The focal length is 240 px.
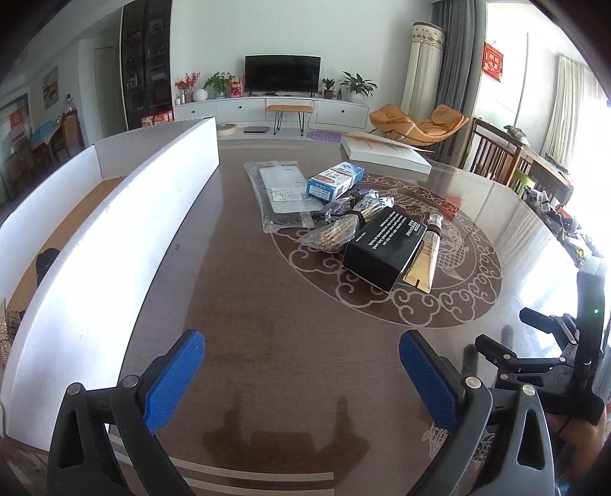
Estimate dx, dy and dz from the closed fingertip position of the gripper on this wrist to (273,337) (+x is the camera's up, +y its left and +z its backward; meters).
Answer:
(-0.023, 0.020, -0.047)

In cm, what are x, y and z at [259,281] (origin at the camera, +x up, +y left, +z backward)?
(-1.6, 3.7, -21.6)

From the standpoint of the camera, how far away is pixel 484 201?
0.431 meters

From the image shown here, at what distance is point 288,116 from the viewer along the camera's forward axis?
89.22 inches

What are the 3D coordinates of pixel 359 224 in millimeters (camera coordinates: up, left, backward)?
(41, -63, -242)

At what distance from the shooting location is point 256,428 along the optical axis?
0.414 feet

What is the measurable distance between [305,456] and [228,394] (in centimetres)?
6.9

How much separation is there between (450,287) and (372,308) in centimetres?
10.7

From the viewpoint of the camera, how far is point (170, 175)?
21.8 centimetres

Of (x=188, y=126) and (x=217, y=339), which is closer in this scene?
(x=217, y=339)

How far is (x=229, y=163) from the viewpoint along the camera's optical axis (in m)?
0.412

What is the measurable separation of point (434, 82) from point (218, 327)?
3.009 metres

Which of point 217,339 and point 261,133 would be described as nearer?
point 217,339

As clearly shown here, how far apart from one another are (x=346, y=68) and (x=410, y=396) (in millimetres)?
3048

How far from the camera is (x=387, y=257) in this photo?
0.653 feet

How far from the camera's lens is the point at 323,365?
16.2cm

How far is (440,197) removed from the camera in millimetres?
390

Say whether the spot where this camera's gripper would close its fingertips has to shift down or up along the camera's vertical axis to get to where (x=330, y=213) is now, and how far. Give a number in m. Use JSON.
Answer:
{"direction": "up", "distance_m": 0.092}

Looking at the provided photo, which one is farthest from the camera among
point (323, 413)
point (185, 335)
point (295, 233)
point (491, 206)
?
point (491, 206)

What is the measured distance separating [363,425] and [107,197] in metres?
0.254

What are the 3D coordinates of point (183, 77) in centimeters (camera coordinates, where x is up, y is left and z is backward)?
(228.9, 142.5, -193.6)

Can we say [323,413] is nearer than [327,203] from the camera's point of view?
Yes

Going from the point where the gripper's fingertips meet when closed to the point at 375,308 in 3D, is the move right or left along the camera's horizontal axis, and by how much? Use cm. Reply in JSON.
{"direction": "right", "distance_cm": 6.8}

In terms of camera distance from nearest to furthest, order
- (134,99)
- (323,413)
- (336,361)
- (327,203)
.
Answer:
(323,413) < (336,361) < (327,203) < (134,99)

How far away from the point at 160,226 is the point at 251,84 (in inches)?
111.56

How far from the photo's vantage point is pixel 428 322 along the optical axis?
0.632ft

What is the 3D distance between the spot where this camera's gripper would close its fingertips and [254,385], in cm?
6.3
